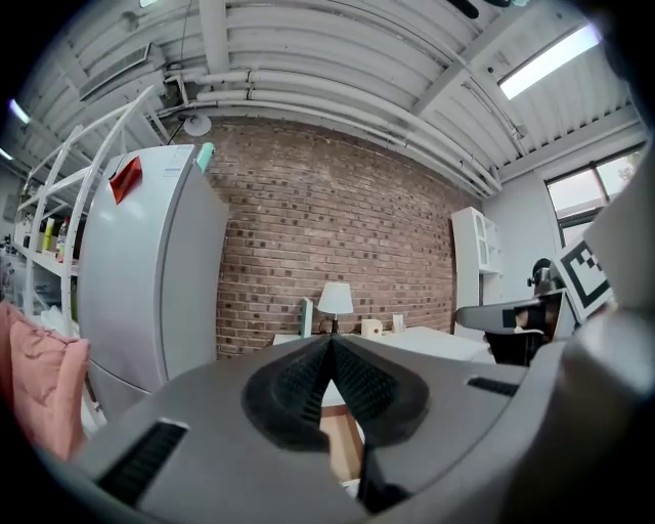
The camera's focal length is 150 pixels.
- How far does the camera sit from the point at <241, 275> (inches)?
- Close to 34.3 in.
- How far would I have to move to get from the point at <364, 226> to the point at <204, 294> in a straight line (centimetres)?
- Just about 110.0 cm.
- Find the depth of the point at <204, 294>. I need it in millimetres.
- About 612 mm.
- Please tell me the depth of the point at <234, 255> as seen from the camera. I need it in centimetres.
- About 87.3 cm from the camera.
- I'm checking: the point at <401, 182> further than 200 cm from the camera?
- no
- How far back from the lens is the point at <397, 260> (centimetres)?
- The depth is 119.4 cm.
